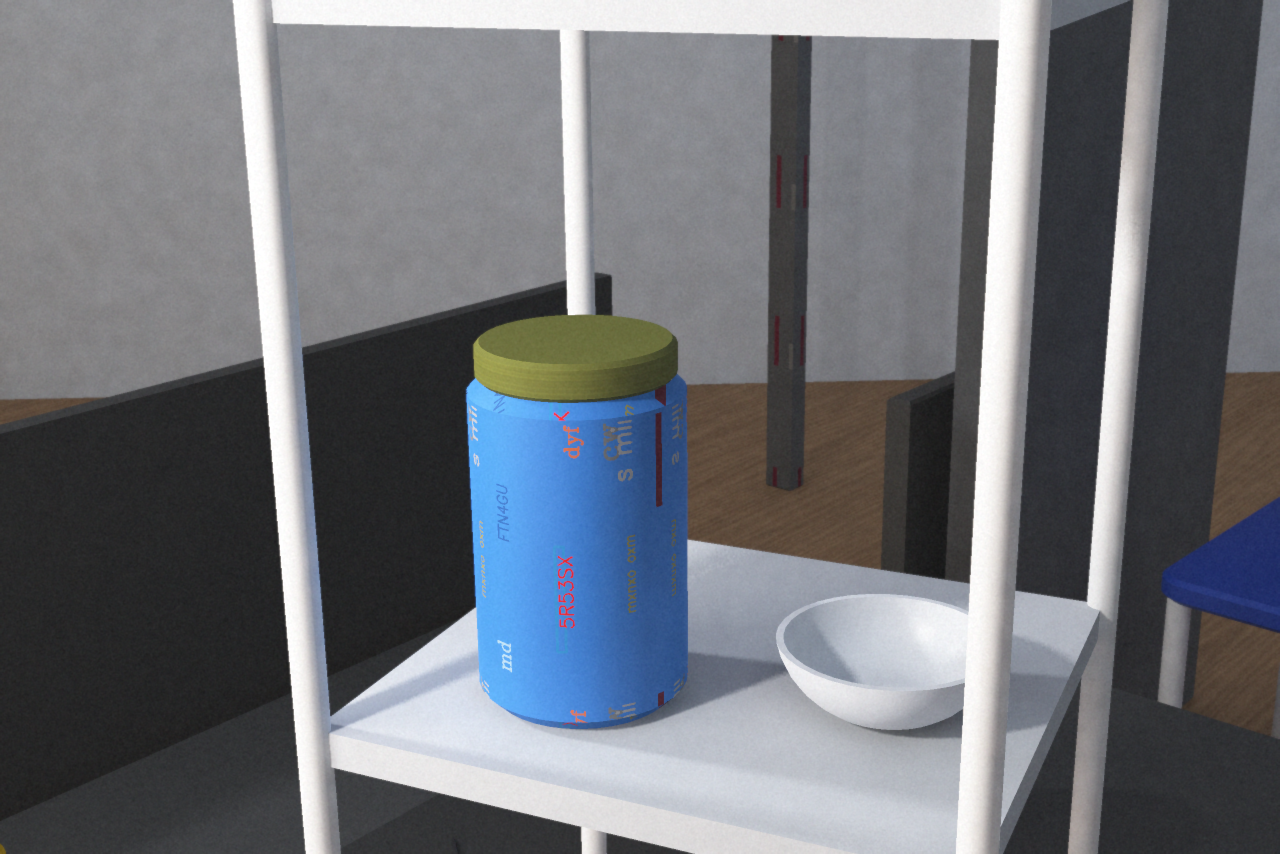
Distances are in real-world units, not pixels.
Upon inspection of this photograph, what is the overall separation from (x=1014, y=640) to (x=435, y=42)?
3.553m

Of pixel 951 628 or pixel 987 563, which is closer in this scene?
pixel 987 563

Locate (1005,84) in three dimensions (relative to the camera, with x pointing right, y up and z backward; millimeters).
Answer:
(103, 96, -464)

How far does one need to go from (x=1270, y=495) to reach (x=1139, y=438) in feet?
4.621

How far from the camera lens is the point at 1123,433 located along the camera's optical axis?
2.385 feet

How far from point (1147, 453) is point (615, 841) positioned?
4.551 ft

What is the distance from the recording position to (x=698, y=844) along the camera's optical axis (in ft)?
1.940

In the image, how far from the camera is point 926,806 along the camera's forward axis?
1.946 feet

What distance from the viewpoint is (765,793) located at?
1.979 feet

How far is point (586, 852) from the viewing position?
0.919 metres

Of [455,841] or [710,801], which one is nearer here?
[710,801]

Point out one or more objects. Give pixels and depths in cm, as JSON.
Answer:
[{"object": "bowl", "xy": [879, 657], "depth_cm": 69.2}]

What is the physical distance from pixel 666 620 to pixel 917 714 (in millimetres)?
103

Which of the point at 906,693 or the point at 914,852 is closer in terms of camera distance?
the point at 914,852

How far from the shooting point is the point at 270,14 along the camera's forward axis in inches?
22.29

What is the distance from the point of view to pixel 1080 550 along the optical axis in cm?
218.0

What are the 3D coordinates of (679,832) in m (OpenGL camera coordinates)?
(0.014, -0.146, -0.593)

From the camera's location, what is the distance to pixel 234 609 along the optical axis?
4.398 feet
